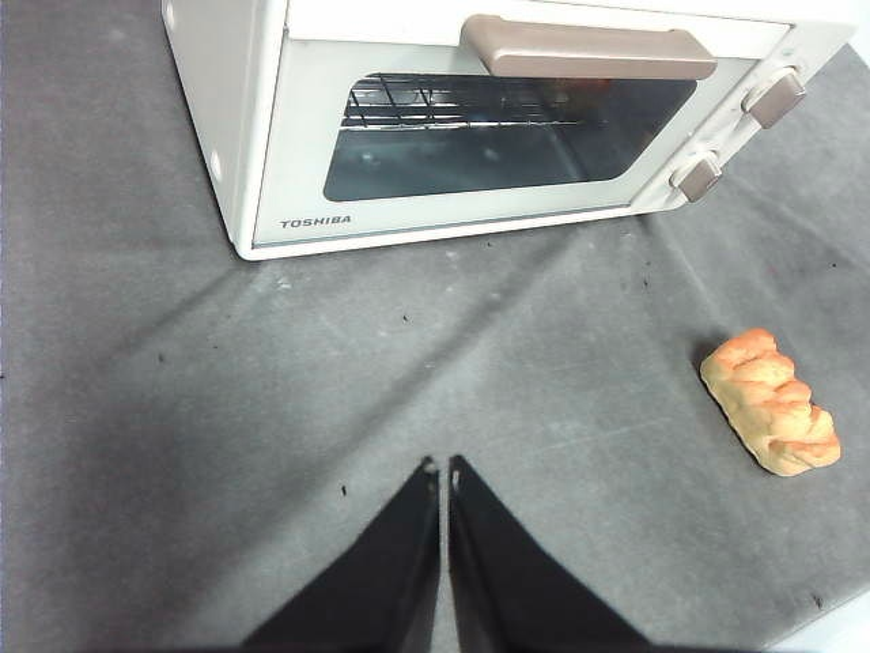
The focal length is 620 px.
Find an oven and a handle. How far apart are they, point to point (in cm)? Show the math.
Oven: pixel (271, 138), depth ~ 27.3 cm
Handle: pixel (592, 51), depth ~ 26.9 cm
Gap across the image ~ 14.5 cm
Depth gap = 27.3 - 26.9 = 0.4 cm
Distance = sqrt(gap across the image**2 + depth gap**2) = sqrt(14.5**2 + 0.4**2) = 14.5 cm
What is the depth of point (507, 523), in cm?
8.9
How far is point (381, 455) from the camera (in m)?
0.35
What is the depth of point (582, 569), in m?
0.36
